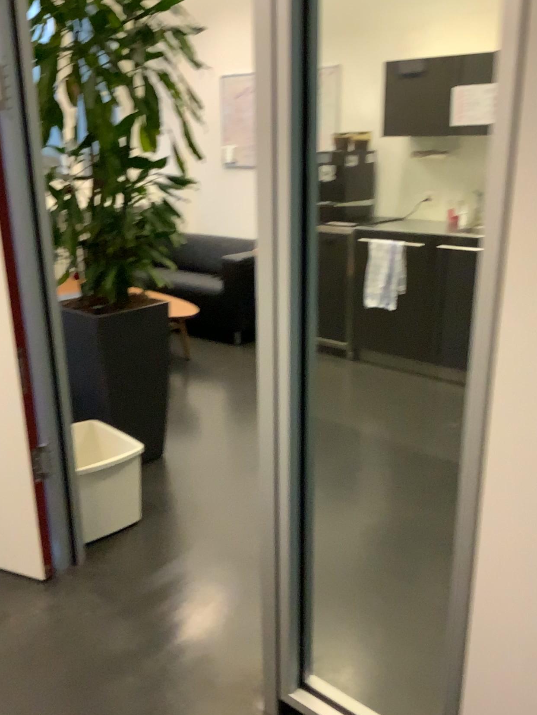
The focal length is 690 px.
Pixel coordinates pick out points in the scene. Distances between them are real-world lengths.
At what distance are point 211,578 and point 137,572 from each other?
26 centimetres

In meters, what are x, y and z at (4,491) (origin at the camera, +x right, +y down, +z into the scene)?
(-0.89, 0.45, 2.32)

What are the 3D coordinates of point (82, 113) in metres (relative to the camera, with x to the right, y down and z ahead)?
(-0.71, -0.93, 2.66)

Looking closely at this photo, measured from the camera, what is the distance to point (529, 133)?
1024 mm

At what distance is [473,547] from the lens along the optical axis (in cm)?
124

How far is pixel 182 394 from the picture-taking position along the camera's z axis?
4045 millimetres

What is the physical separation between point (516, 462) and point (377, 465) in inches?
78.9

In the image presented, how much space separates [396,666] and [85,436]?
1.49 m

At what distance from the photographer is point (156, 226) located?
2806 mm

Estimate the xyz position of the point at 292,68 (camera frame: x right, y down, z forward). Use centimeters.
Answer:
(4, -53, 128)

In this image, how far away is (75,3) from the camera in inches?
98.4

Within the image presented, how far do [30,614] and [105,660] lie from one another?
344mm

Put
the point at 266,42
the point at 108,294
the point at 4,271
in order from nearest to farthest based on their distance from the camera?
the point at 266,42, the point at 4,271, the point at 108,294

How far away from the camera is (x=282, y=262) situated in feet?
4.56

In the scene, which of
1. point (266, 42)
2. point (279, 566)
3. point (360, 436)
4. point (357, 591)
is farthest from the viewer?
point (360, 436)

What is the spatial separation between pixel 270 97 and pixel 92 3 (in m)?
1.66

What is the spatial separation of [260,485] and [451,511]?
78 cm

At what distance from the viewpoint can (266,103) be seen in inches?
51.7

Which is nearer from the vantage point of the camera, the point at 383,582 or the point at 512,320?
the point at 512,320

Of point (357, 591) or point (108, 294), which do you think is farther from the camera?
point (108, 294)

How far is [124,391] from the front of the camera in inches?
119

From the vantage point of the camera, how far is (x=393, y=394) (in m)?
3.97
